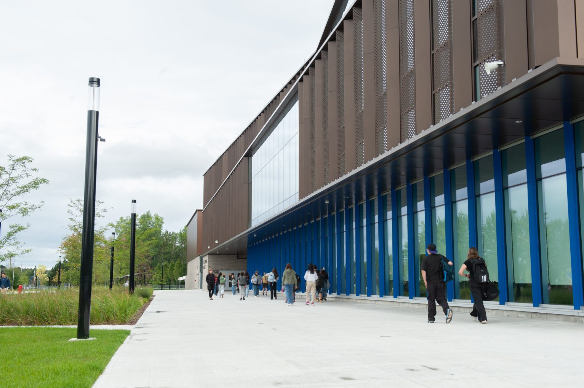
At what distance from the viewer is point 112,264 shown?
40.4 metres

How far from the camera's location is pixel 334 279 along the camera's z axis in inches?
1188

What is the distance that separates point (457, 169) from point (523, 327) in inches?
324

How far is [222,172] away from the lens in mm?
66549

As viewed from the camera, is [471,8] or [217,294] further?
[217,294]

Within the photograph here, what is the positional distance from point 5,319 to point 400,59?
14061 millimetres

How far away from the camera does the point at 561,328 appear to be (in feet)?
37.1

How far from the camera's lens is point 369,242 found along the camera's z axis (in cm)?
2580

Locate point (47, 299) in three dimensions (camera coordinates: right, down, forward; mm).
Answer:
(-6838, 2956, 16257)

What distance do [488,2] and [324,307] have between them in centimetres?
1249

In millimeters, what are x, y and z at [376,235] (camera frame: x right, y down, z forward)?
(3715, 1824, 25296)

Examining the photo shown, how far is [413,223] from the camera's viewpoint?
21754 mm

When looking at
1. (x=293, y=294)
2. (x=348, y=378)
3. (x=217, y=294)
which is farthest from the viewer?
(x=217, y=294)

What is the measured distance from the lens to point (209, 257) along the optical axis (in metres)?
70.4

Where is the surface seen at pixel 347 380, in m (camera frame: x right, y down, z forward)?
(0.58, 1.95, 6.05)

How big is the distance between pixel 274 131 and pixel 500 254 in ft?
88.4

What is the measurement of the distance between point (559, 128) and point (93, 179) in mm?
11022

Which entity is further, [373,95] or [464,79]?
[373,95]

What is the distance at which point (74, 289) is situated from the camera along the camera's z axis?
21410 mm

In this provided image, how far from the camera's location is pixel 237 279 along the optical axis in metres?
44.7

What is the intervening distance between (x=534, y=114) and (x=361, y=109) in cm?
1007

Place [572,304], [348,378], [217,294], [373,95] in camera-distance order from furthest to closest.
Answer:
1. [217,294]
2. [373,95]
3. [572,304]
4. [348,378]

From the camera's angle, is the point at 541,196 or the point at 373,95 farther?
the point at 373,95
